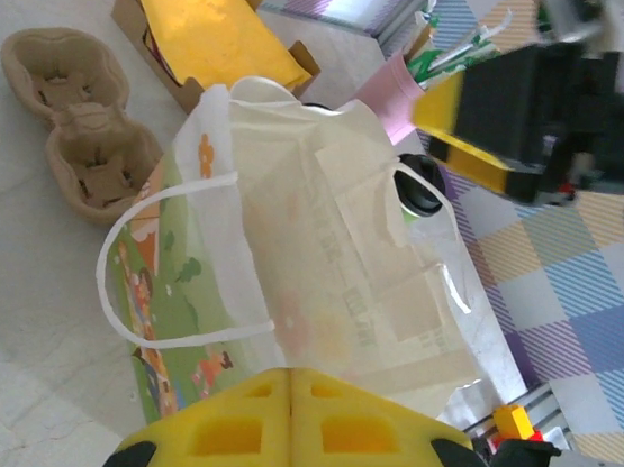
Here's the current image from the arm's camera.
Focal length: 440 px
From the camera, how far is point (253,439)? Approx. 2.8 inches.
Distance between point (188,184) and point (455,95) please Approx. 5.9 inches.
Between point (382,255) and point (162,64), which is nearer the lens? Point (382,255).
